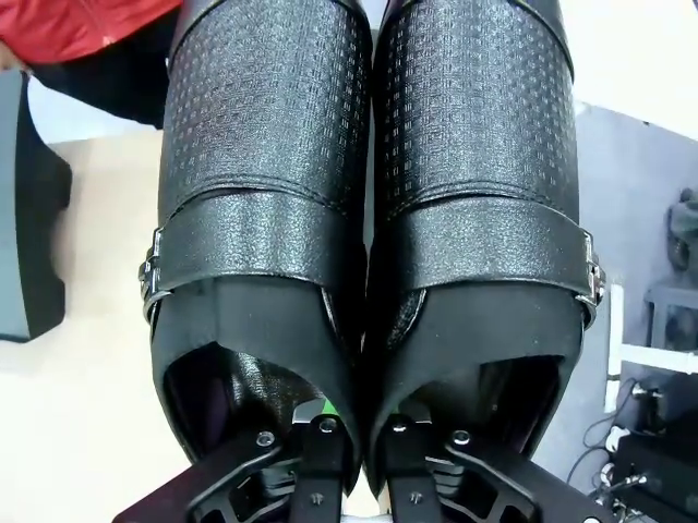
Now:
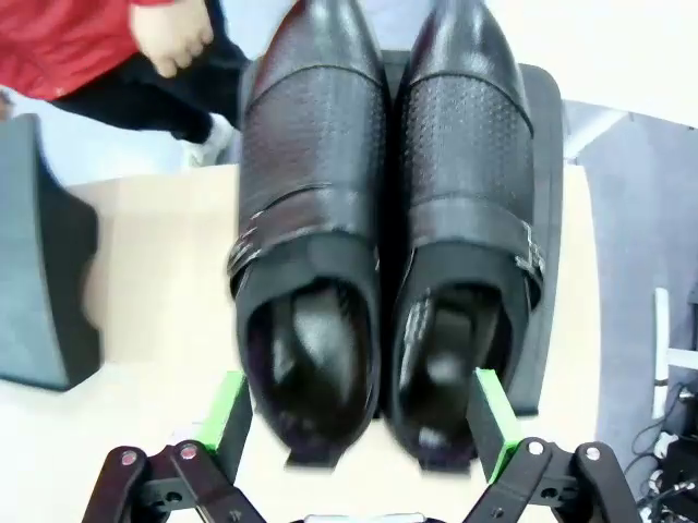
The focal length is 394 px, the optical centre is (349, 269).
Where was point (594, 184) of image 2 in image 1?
hidden
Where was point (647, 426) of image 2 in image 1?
[598, 420]
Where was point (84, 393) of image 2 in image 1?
[44, 348]
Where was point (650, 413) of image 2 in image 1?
[602, 407]
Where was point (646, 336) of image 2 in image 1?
[600, 331]
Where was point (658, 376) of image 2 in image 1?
[610, 371]
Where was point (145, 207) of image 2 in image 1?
[117, 164]
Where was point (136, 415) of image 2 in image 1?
[95, 367]
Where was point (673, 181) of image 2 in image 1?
[635, 184]
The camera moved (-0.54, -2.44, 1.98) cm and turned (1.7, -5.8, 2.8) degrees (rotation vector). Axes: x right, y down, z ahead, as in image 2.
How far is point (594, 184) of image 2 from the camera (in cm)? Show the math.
Match in image 1: hidden, so can't triangulate
Depth by eye ≈ 112.8 cm
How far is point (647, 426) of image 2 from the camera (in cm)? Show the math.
Match in image 1: (598, 420)
Lens distortion: too large to triangulate
Depth by eye ≈ 106.7 cm
